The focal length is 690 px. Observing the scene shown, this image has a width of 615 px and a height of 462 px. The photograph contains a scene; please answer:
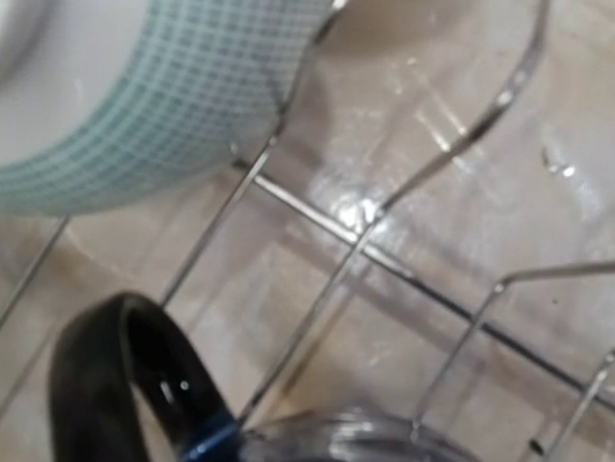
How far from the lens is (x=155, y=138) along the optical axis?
111 mm

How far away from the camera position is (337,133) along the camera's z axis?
185mm

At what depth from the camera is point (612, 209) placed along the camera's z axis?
0.177m

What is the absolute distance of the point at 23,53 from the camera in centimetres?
9.0

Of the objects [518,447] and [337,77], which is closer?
[518,447]

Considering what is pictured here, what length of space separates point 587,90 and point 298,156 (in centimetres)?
8.4

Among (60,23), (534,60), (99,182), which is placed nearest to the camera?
(60,23)

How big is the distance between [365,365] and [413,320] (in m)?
0.017

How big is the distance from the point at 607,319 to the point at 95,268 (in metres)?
0.137

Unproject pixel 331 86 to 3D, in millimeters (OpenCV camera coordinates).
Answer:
(6, -40, 188)

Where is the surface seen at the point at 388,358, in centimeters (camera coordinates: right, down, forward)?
(2.0, 3.2, 17.3)

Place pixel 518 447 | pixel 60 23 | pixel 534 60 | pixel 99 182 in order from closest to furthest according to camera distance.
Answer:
1. pixel 60 23
2. pixel 99 182
3. pixel 518 447
4. pixel 534 60

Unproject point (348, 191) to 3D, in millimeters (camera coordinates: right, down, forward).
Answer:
(11, -10, 182)

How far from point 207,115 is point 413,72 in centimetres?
9.0

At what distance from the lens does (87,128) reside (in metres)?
0.105

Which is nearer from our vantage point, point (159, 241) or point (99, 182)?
point (99, 182)

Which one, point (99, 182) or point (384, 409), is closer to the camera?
point (99, 182)

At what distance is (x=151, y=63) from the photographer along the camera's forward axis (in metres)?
0.101

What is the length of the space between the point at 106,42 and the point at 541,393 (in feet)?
0.439

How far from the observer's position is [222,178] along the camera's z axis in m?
0.185

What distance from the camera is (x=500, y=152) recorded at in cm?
18.2

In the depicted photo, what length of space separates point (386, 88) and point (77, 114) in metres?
0.105

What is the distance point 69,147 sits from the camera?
0.350 ft
